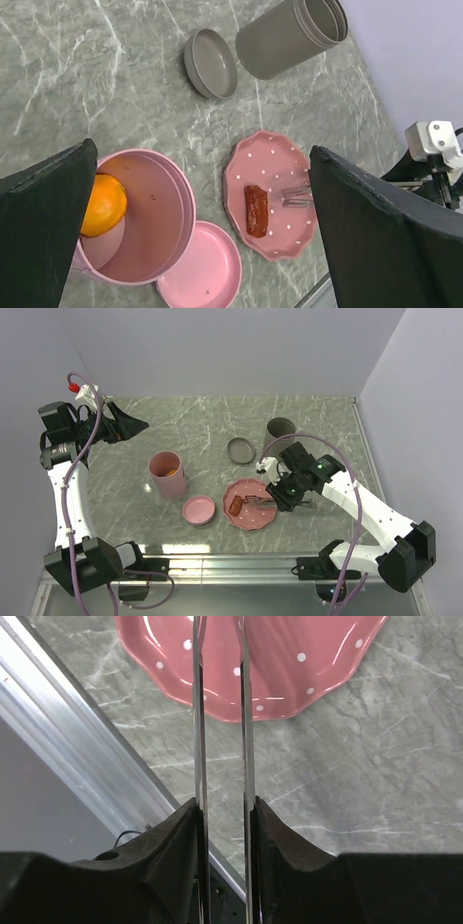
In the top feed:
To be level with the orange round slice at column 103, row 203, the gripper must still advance 79 millimeters.
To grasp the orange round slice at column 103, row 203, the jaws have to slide left.
